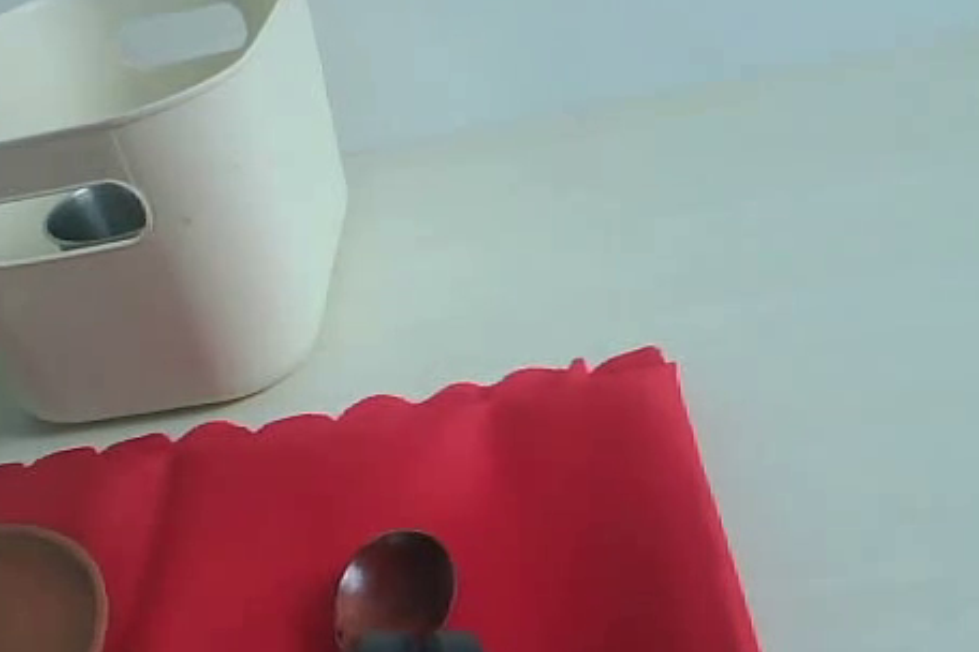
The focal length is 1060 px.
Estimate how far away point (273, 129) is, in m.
0.46
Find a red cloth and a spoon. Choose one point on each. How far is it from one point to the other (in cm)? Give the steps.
Red cloth: at (559, 479), depth ≈ 38.5 cm
Spoon: at (398, 586), depth ≈ 35.6 cm
Difference across the image ≈ 6.8 cm
Depth difference = 38.5 − 35.6 = 2.9 cm
Distance = √(difference across the image² + depth difference²) = √(6.8² + 2.9²) = 7.4 cm
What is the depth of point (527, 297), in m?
0.51
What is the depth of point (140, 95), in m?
0.63
